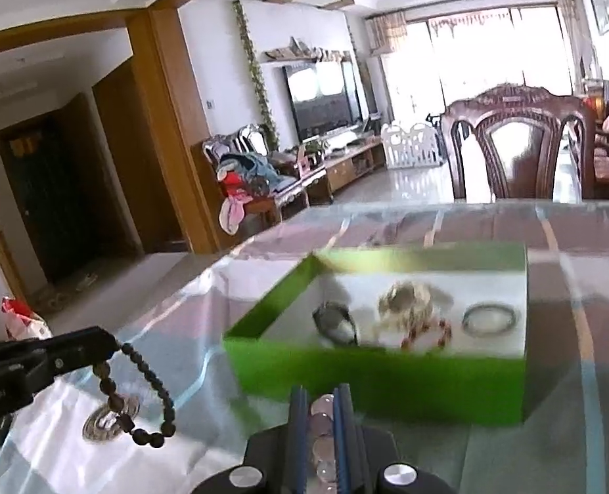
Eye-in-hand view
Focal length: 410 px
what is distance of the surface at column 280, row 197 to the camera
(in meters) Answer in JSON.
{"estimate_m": 3.351}
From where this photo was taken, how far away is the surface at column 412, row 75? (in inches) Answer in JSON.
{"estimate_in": 217.2}
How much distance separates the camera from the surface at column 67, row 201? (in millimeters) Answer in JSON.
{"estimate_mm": 4306}
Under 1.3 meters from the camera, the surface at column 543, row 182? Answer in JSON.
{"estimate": true}
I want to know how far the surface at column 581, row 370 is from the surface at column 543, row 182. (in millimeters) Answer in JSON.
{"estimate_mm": 812}
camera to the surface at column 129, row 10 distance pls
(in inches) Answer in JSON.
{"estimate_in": 112.1}
